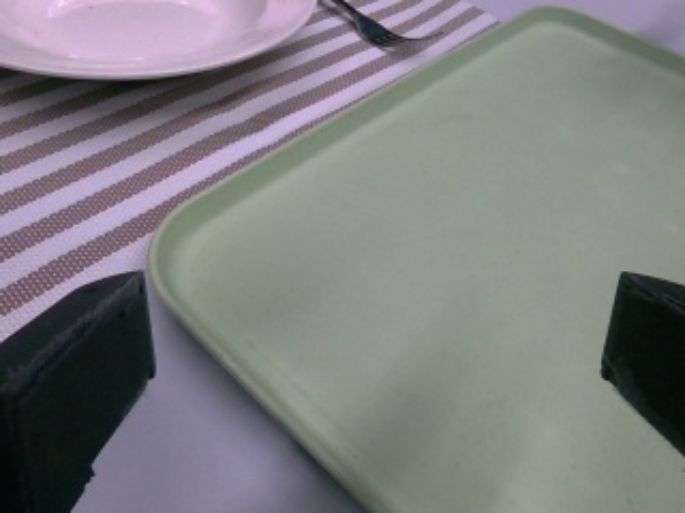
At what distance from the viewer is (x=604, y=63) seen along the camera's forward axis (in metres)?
0.335

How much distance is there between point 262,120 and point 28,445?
0.212 metres

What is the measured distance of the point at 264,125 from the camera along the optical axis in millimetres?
242

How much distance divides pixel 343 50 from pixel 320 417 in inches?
9.42

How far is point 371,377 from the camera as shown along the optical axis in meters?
0.162

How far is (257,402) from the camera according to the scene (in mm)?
153

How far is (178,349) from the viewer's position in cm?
16.0

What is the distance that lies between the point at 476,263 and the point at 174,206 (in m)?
0.132

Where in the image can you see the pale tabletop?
(204, 471)

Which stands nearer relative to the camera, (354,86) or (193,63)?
(193,63)

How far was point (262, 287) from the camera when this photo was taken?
7.03 inches

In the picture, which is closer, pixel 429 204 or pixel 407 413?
pixel 407 413

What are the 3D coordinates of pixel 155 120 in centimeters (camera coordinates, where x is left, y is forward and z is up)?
(9.4, 23.2, 6.8)

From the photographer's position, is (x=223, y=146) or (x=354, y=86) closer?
(x=223, y=146)

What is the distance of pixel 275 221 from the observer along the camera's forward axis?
199 mm

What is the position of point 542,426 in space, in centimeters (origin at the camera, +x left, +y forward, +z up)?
(-6.8, 15.9, -5.8)

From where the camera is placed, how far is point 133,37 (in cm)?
26.0

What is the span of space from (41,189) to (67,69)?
0.051 meters
